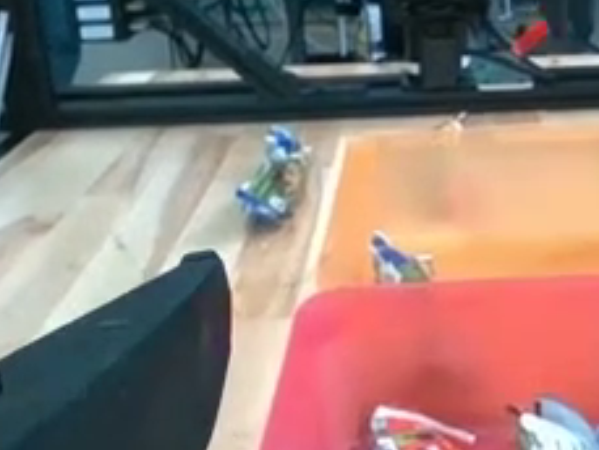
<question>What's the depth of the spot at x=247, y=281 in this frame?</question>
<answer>Its depth is about 50.2 centimeters.</answer>
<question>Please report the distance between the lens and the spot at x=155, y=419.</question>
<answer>Looks like 8.9 centimeters.</answer>
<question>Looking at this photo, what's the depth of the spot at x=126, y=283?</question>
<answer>That's 51.5 centimeters.</answer>
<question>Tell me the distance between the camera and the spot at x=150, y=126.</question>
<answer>Close to 77.3 centimeters.</answer>
